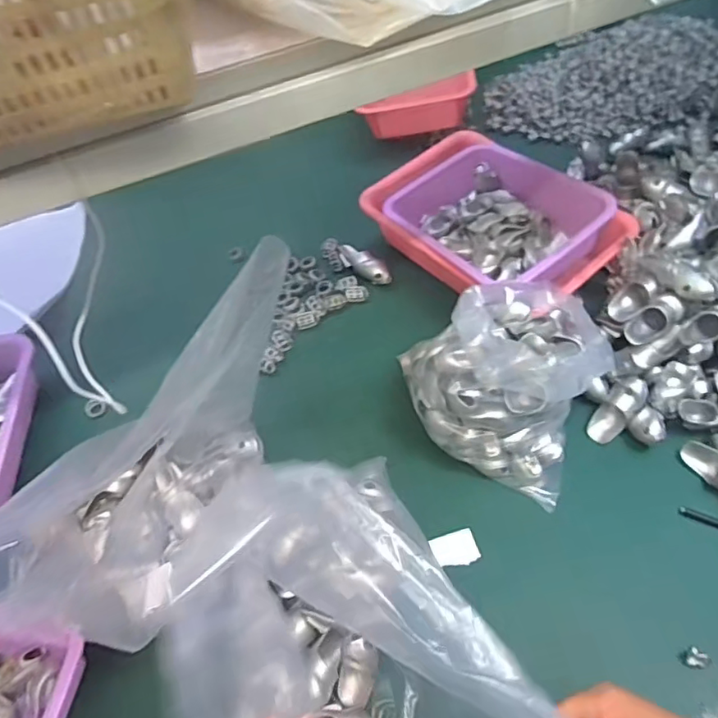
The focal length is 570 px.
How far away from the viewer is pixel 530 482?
0.664 meters

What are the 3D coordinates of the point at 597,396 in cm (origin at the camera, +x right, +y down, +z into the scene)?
(30.5, 4.8, 70.6)

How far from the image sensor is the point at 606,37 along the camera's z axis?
109.4 centimetres

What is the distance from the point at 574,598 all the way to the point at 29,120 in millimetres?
739

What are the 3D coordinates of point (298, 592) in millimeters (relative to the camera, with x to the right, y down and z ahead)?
(-62, 242, 588)

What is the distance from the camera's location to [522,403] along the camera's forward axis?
626mm

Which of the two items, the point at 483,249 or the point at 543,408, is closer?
the point at 543,408

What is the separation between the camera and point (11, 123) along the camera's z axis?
32.1cm

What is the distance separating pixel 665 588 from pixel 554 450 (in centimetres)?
21.1

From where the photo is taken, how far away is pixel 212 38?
1.314 feet

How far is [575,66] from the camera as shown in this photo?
1.085 m

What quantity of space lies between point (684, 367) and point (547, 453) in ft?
0.680

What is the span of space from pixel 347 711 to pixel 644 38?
47.50 inches

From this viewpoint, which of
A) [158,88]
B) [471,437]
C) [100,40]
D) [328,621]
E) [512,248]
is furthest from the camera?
[512,248]

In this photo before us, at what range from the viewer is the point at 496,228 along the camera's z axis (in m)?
0.845

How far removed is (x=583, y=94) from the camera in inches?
41.71

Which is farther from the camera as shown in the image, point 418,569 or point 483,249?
point 483,249

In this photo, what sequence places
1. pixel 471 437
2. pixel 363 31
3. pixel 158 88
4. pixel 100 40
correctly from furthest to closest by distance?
pixel 471 437
pixel 363 31
pixel 158 88
pixel 100 40

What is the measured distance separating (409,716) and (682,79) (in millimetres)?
1141

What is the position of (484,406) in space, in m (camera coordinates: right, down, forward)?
(0.137, 0.052, 0.610)

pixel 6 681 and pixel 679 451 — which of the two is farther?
pixel 679 451

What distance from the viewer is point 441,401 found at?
2.024ft

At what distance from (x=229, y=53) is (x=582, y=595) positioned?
70.0 centimetres
